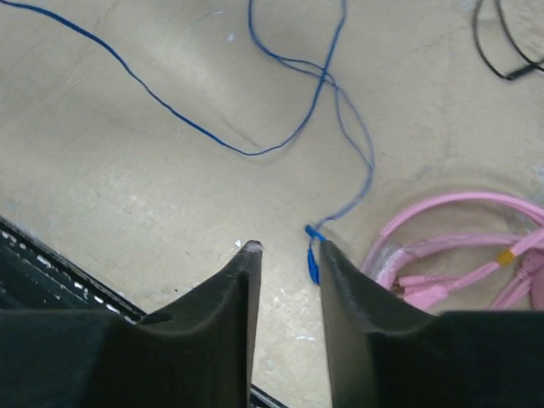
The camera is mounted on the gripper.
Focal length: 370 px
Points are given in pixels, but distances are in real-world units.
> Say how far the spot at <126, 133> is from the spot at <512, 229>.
I get 32.6 centimetres.
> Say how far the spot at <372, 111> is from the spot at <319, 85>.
I get 4.8 centimetres.
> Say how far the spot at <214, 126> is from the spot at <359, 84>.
I get 12.1 centimetres.
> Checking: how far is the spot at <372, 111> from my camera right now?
Estimated at 29.1 centimetres.
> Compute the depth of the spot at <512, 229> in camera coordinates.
28.9 centimetres from the camera.
